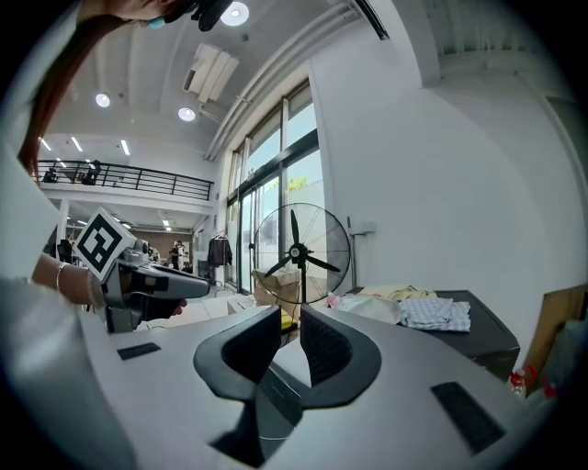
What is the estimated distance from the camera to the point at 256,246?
2.533 m

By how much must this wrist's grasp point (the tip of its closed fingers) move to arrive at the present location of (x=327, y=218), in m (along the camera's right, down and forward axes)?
(0.286, -0.188, 0.910)

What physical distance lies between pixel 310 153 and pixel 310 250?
1.558 m

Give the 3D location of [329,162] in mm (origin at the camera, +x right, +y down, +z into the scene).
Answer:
(380, -723, 1231)

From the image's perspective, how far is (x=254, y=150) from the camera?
3.152 metres

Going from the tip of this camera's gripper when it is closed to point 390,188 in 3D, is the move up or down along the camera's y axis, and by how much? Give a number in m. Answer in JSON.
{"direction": "up", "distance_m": 0.394}

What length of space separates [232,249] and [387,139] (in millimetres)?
3681

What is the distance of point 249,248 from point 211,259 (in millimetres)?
1158

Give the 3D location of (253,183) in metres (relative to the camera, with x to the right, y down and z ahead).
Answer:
(-0.821, -1.165, 2.882)

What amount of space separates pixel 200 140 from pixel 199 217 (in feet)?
9.066

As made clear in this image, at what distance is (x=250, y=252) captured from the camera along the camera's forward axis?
8.967ft

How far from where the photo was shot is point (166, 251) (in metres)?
4.613

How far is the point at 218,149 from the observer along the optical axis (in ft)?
12.856

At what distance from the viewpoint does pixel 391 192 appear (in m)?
0.836

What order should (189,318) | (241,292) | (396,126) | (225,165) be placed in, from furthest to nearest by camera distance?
1. (225,165)
2. (241,292)
3. (189,318)
4. (396,126)

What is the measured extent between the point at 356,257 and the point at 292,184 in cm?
154.0

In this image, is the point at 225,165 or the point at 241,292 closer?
the point at 241,292

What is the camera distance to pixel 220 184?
388.4cm

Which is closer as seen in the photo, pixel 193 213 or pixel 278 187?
pixel 278 187

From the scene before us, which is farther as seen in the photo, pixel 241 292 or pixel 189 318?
pixel 241 292

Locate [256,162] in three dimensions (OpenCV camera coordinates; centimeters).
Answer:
(-79.0, -174.1, 298.0)

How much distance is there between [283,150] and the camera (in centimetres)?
219.0

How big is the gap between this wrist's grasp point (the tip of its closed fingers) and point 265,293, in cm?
151.5

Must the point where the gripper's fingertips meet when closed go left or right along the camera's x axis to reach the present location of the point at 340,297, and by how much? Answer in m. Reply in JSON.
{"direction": "right", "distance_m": 0.191}

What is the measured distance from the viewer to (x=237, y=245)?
3.182 m

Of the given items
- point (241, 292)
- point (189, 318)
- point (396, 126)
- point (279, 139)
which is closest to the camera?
point (396, 126)
